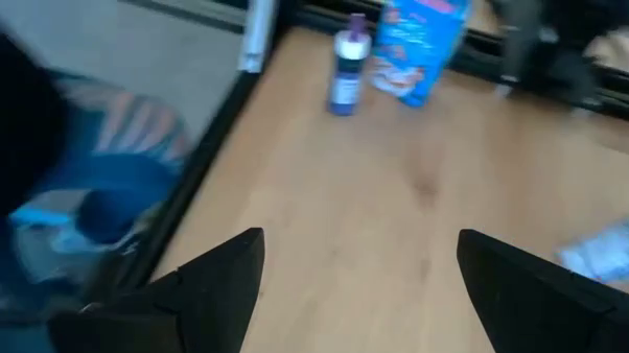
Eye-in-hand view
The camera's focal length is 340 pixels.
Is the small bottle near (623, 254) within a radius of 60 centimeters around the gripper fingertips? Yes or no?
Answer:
Yes.
